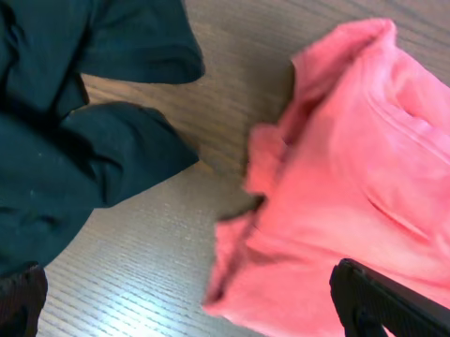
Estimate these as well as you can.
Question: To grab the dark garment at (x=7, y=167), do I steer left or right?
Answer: left

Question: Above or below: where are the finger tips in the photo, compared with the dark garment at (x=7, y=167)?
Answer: below

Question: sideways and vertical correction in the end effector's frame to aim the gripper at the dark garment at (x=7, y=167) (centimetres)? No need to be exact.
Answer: left: 15 / down: 3

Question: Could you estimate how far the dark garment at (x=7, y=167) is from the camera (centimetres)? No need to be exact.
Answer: 24

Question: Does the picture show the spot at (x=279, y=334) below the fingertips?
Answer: yes

